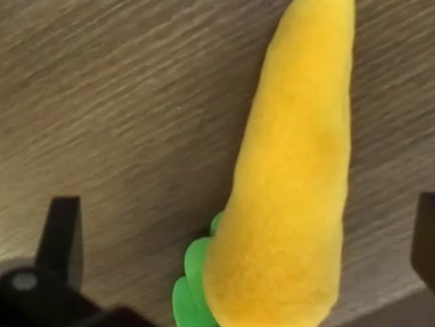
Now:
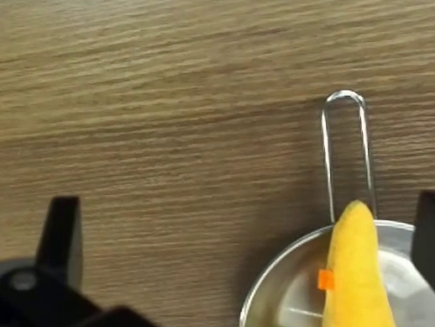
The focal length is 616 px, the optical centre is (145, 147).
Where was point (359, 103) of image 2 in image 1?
out of view
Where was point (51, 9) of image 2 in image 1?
out of view
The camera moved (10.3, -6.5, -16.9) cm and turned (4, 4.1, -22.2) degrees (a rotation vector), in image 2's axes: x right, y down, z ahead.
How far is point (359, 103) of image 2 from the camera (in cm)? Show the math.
Match in image 1: out of view, so can't triangulate
Estimated depth ≈ 33.6 cm
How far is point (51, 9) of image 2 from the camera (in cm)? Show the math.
Match in image 1: out of view, so can't triangulate
Estimated depth ≈ 35.1 cm
